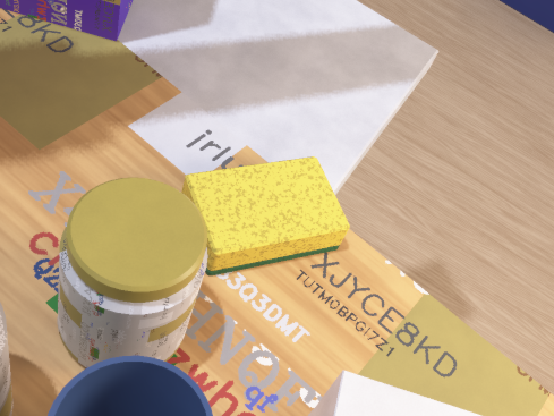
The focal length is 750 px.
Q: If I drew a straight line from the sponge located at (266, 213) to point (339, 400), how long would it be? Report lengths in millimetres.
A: 169 millimetres
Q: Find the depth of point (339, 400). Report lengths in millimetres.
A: 384 millimetres
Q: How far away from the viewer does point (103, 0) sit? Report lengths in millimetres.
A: 590 millimetres
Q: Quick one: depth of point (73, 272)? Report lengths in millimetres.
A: 393 millimetres
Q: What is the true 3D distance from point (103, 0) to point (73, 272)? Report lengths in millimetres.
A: 277 millimetres
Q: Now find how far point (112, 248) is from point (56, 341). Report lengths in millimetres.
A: 108 millimetres
